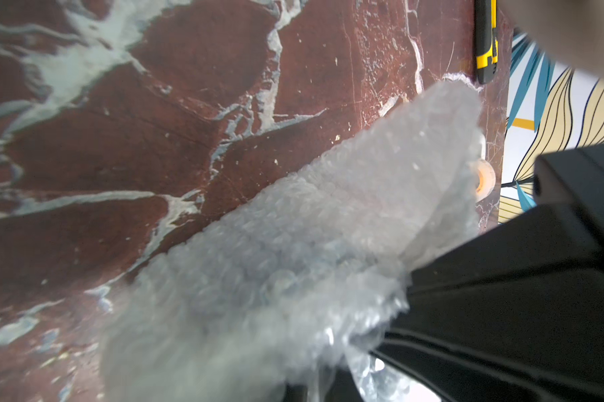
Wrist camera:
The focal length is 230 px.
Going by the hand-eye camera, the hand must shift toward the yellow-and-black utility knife up.
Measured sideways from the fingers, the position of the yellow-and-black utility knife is 22.0 centimeters to the right.
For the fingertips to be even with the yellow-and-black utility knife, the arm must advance 27.8 centimeters.
